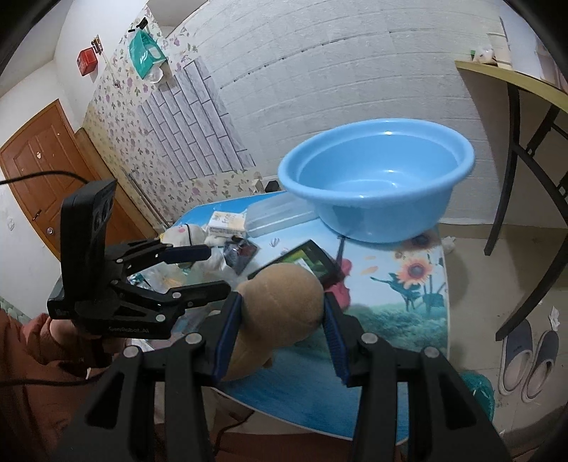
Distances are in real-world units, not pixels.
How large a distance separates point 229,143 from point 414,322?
0.989 m

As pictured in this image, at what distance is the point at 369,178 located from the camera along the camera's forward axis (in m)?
0.342

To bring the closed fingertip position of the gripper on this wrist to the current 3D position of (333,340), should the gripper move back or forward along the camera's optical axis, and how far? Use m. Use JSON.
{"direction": "back", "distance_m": 0.043}

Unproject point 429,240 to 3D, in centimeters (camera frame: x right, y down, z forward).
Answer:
(17.5, 0.1, 21.6)

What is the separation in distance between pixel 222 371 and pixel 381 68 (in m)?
0.771

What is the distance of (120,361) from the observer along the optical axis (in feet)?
0.181

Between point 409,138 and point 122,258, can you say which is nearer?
point 122,258

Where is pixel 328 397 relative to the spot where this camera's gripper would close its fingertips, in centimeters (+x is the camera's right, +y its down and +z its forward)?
(3.8, 9.3, 1.1)

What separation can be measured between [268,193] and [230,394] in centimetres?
37.7

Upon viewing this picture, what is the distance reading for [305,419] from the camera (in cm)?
13.1

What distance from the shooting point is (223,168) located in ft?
3.466

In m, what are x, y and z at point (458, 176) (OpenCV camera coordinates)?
(0.151, -0.054, 0.135)

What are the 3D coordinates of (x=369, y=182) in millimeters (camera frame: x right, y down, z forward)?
(147, -96, 338)

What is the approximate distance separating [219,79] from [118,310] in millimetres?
906

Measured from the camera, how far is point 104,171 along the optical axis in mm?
1498

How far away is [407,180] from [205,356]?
0.354 m

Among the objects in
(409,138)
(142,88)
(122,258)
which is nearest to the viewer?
(122,258)

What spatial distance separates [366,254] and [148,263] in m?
0.245

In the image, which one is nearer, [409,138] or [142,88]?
[409,138]

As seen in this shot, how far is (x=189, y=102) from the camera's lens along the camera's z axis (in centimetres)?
80.7

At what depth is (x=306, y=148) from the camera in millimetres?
322

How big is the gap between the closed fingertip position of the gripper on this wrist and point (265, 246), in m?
0.198

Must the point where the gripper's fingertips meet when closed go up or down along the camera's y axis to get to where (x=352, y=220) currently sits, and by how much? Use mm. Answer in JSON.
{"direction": "up", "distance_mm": 56}

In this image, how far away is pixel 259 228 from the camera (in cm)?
33.6

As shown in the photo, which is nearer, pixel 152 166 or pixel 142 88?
pixel 142 88

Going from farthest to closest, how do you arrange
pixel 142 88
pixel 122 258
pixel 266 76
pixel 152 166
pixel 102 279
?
pixel 152 166, pixel 142 88, pixel 266 76, pixel 122 258, pixel 102 279

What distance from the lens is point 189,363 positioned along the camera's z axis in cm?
6.2
